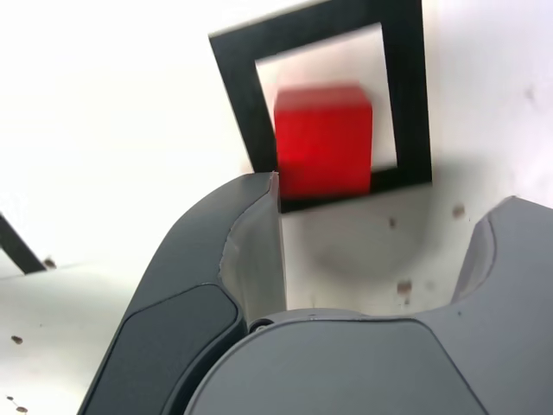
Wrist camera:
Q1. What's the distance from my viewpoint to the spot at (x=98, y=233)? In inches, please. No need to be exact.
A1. 9 in

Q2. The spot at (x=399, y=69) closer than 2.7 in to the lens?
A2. No

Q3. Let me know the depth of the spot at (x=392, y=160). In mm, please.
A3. 187 mm

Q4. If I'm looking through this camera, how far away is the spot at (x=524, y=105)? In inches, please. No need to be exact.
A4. 7 in

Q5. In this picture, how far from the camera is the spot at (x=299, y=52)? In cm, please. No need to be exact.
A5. 16 cm

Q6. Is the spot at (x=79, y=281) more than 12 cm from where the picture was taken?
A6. Yes

